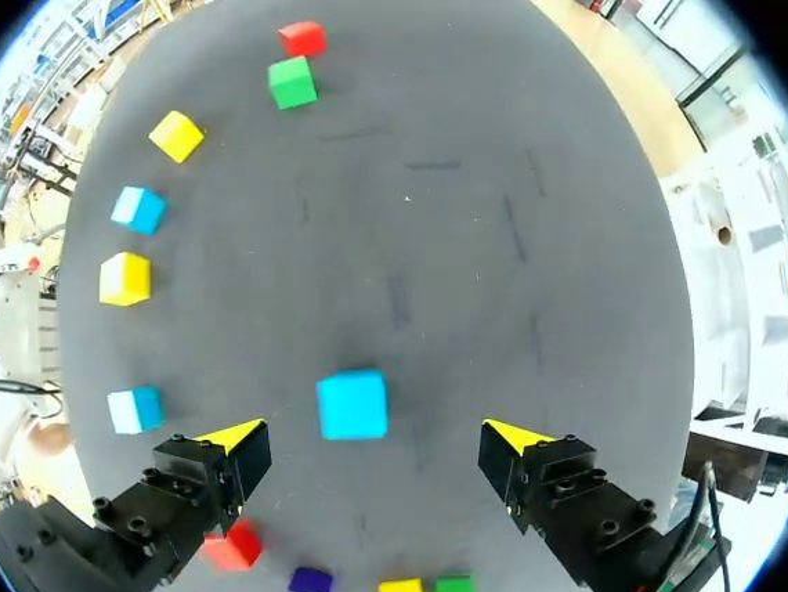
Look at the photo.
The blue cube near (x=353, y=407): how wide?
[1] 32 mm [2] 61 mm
1
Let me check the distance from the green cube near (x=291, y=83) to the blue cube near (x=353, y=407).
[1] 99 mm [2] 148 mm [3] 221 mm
3
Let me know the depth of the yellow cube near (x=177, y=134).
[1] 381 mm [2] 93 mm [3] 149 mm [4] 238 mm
3
